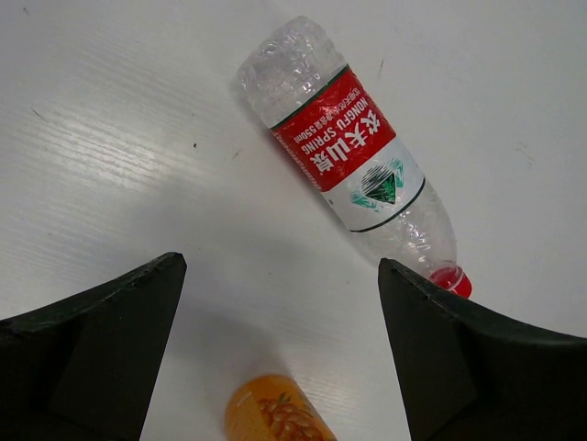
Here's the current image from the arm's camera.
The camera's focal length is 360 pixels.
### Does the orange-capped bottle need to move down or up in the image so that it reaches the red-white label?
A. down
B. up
B. up

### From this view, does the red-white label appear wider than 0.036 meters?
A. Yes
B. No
A. Yes

